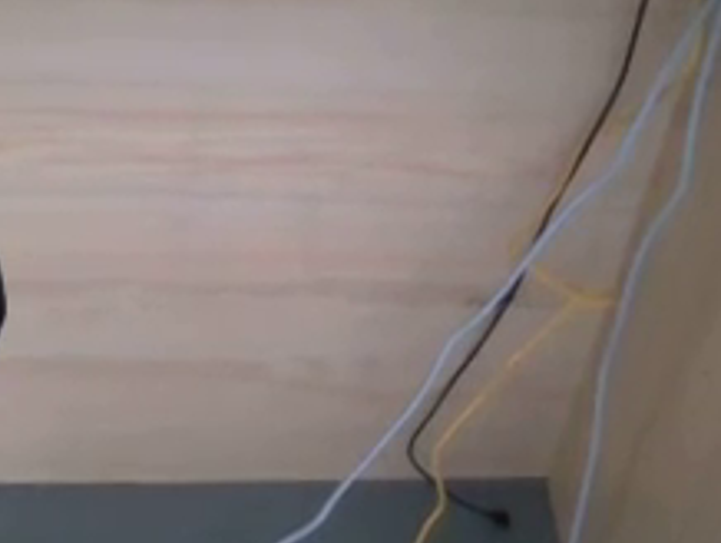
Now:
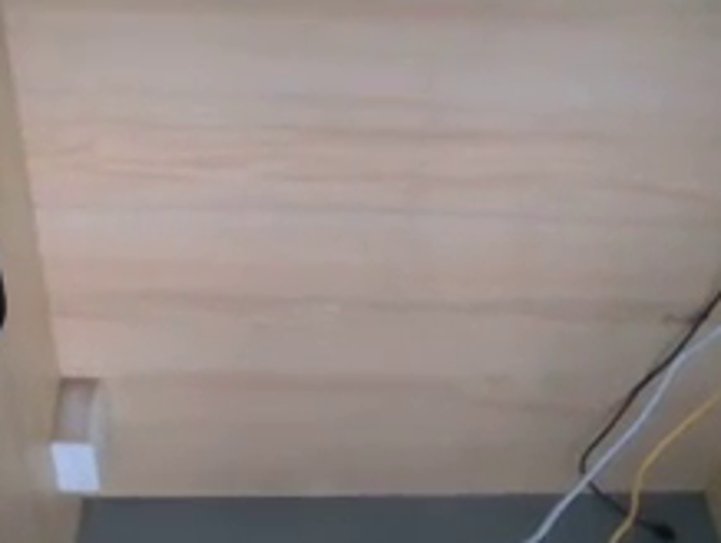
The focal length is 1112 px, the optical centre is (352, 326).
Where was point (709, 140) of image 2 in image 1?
[476, 120]
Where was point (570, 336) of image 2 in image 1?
[376, 319]
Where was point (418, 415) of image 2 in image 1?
[238, 399]
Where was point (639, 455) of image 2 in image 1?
[471, 441]
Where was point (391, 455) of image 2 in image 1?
[220, 440]
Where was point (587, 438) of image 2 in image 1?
[415, 424]
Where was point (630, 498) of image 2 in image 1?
[468, 485]
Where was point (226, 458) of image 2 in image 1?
[54, 442]
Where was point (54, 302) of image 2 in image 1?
out of view
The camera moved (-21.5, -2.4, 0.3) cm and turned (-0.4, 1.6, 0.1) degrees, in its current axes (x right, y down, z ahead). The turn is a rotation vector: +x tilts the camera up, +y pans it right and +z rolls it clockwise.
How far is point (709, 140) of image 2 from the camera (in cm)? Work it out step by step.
Match in image 1: (476, 120)
Lens distortion: small
Without the rotation = (476, 120) rotated by (0.4, -1.6, -0.1) degrees = (444, 112)
Parallax in x = 444 - 709 = -265 px
Pixels from centre = 444 - 352 = 92 px
Depth = (focal length · move right - pixels from centre · move ahead) / parallax = (1112 · (-21.5) - 92 · 0.3) / (-265) = (-23908 - 27.6) / (-265) = -23935.6 / (-265) = 90.3 cm
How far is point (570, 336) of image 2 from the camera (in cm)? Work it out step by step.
Match in image 1: (376, 319)
Lens distortion: small
Without the rotation = (376, 319) rotated by (0.4, -1.6, -0.1) degrees = (345, 311)
Parallax in x = 345 - 570 = -225 px
Pixels from centre = 345 - 352 = -7 px
Depth = (focal length · move right - pixels from centre · move ahead) / parallax = (1112 · (-21.5) - (-7) · 0.3) / (-225) = (-23908 - (-2.1)) / (-225) = -23905.9 / (-225) = 106.2 cm
